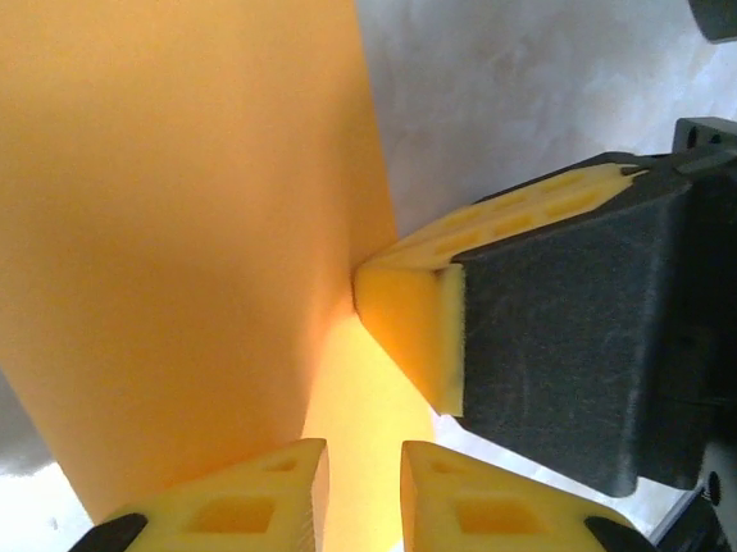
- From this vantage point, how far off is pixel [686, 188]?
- Maybe 7.8 centimeters.
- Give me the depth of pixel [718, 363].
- That's 8.7 centimeters.
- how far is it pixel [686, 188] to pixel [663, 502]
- Roughly 29.7 centimeters in a straight line.
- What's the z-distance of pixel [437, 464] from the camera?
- About 8.1 centimeters.
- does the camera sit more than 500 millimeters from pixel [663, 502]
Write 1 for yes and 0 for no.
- 0
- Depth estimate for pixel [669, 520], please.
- Looks like 31.5 centimeters.
